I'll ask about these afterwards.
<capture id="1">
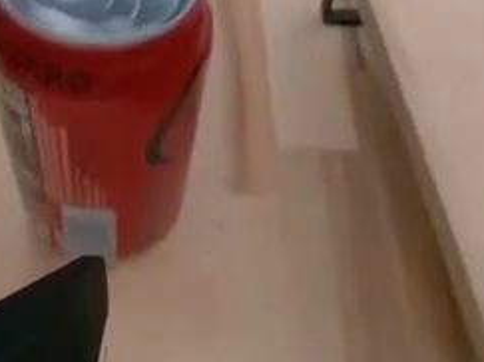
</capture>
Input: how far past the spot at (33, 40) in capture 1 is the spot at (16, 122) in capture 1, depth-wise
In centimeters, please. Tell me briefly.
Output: Roughly 2.5 centimetres farther from the camera.
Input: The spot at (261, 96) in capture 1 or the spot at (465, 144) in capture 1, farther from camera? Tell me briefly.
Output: It would be the spot at (261, 96) in capture 1.
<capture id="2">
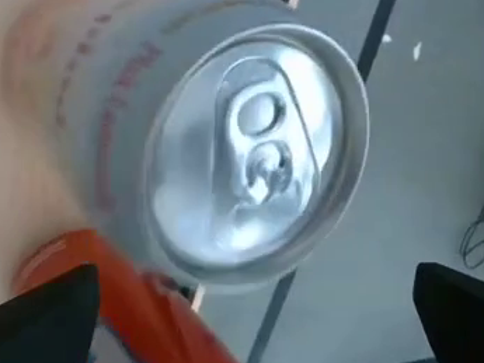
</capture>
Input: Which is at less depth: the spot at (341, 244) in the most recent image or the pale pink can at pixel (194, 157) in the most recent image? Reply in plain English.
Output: The pale pink can at pixel (194, 157) in the most recent image, I think.
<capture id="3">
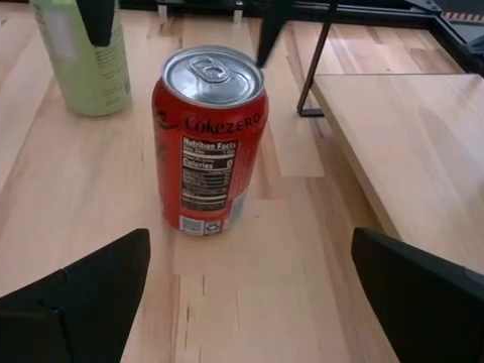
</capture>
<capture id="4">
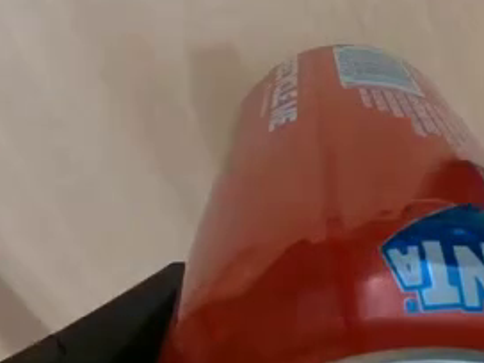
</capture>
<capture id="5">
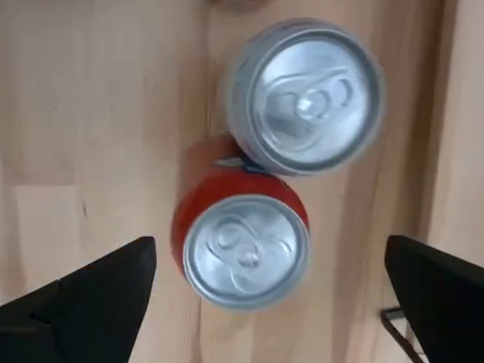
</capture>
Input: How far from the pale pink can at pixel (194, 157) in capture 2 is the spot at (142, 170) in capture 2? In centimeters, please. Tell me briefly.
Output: That's roughly 1.0 centimetres.
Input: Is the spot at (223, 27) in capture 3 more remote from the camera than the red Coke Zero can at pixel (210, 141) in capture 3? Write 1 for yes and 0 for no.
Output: 1
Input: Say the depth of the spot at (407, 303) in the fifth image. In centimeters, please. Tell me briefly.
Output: 9.5 centimetres from the camera.
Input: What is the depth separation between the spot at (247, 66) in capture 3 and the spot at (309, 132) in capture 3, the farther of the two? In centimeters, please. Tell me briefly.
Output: The gap is 15.9 centimetres.
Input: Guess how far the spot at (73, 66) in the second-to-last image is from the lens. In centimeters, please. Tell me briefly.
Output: 17.7 centimetres, roughly.
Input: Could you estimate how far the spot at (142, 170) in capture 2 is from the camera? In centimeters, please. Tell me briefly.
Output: I'd estimate 8.0 centimetres.
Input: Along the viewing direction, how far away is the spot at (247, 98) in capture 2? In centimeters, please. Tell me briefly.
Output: It's 8.5 centimetres away.
